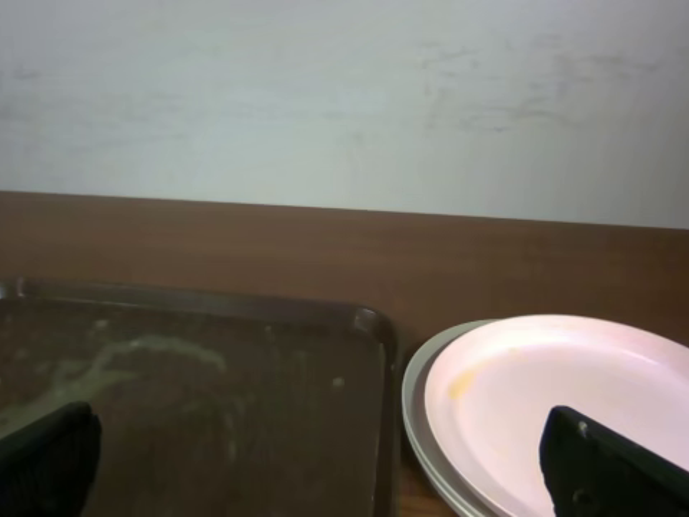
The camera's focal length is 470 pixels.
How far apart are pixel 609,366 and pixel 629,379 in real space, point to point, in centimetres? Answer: Around 1.5 centimetres.
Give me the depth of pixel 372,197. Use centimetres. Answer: It's about 63.5 centimetres away.
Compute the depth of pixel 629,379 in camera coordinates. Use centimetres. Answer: The camera is 34.6 centimetres from pixel 629,379.
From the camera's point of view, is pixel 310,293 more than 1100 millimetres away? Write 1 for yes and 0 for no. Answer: 0
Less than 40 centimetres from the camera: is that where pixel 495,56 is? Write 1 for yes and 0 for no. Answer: 0
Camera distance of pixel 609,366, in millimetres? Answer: I'd estimate 355 millimetres.
